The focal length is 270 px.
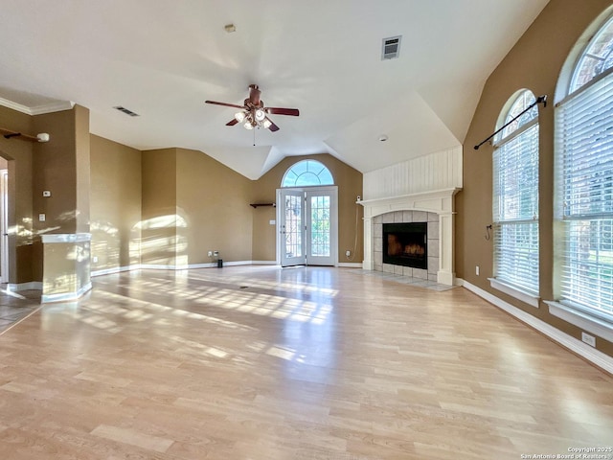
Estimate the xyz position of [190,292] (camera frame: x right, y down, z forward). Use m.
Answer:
(-1.96, 1.06, 4.55)

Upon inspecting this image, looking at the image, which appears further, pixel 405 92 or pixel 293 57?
pixel 405 92

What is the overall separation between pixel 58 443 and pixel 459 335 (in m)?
3.06

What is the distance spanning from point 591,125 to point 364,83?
8.43 ft

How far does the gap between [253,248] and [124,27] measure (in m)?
6.07

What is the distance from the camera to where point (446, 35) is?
2932 mm

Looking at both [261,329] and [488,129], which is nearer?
[261,329]

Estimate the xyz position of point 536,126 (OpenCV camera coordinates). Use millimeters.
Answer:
(2438, -1100, 2855)

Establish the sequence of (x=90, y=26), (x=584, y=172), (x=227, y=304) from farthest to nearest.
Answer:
1. (x=227, y=304)
2. (x=90, y=26)
3. (x=584, y=172)

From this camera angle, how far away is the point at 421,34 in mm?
2891

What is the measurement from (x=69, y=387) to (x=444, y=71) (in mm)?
5039

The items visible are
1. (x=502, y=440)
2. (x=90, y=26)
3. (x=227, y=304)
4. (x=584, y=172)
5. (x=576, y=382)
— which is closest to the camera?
(x=502, y=440)

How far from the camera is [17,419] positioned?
1.52 meters

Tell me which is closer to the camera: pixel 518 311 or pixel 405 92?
pixel 518 311

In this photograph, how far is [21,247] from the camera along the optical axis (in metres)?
4.58

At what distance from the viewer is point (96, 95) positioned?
161 inches

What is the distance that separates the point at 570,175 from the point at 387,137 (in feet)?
11.3

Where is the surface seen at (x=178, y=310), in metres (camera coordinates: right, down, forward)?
(-1.67, 1.06, 3.52)

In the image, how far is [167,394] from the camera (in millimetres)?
1733

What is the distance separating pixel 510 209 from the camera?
11.3 ft

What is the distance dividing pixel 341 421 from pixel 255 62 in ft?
12.2

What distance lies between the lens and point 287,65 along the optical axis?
3.43 meters

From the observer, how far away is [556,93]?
251 centimetres
